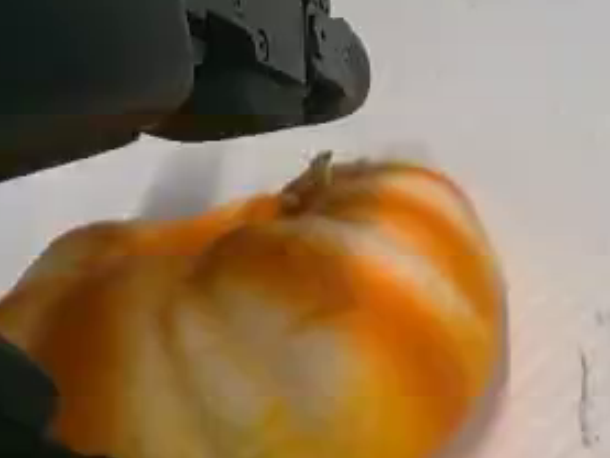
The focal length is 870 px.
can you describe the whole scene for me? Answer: a shiny-looking, lumpy object with orange, yellow and cream patches sits on a white surface, with a little stubby bit sticking up at the top. dark gripper parts come in from the left side, and there's a thin dark mark on the surface at the right.
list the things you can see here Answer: lumpy orange and cream object, dark gripper, white surface
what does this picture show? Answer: a close-up of a rounded, lumpy orange and pale cream object on a white surface, with dark gripper parts at the edge of the view.
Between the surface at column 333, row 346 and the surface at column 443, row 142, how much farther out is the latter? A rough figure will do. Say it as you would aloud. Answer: nine centimetres
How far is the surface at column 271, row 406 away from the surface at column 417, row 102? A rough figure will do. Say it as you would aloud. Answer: fourteen centimetres
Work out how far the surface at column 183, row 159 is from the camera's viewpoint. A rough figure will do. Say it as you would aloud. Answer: twenty-seven centimetres
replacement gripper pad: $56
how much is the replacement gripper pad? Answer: $56
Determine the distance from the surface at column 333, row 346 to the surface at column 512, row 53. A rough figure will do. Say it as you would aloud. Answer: fourteen centimetres
